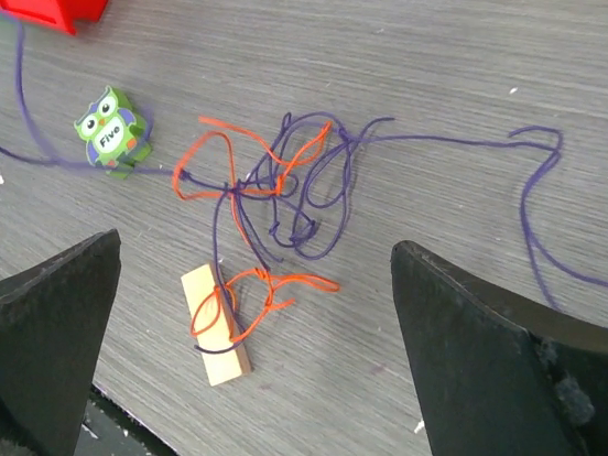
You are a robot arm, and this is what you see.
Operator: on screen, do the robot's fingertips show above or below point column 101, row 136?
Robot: below
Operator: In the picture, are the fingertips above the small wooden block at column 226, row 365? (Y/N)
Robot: Y
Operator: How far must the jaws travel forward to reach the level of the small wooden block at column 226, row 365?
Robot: 25 millimetres
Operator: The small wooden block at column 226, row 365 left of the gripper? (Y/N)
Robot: Y
